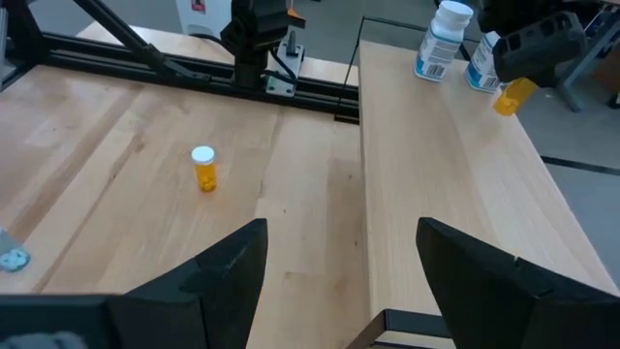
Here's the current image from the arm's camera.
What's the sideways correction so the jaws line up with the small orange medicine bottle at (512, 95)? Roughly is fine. 213mm right
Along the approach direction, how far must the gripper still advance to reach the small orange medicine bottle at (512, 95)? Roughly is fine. Roughly 259mm
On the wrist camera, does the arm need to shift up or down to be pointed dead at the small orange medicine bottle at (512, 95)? Up
